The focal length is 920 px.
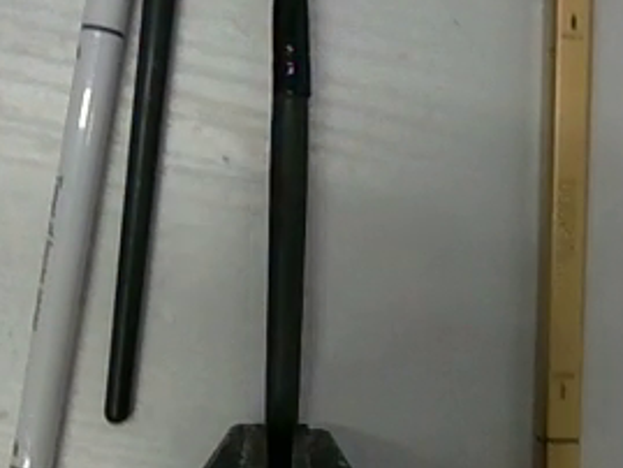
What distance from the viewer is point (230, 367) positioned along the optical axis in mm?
152

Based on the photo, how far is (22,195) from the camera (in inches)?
5.98

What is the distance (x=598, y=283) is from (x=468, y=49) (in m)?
0.044

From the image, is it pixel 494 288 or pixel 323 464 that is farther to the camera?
pixel 494 288

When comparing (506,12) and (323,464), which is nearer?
(323,464)

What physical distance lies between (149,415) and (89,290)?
0.077 ft

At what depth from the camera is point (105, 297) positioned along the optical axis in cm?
15.2

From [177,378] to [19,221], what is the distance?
37 millimetres

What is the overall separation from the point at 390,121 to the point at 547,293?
0.124 feet

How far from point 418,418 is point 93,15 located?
85mm

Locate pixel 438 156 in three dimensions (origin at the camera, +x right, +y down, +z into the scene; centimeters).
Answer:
(2.1, -1.2, 15.2)

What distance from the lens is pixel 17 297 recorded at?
152 millimetres

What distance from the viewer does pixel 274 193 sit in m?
0.150

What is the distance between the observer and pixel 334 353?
15.2 cm

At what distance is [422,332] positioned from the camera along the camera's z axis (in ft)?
0.499

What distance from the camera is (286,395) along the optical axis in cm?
15.0

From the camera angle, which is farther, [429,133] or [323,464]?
[429,133]

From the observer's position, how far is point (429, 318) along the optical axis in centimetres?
15.2

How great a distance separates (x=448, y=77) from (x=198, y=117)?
0.135 ft

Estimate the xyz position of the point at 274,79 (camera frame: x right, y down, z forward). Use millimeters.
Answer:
(-6, -25, 150)

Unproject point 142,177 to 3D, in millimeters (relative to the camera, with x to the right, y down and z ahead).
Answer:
(-28, -9, 150)
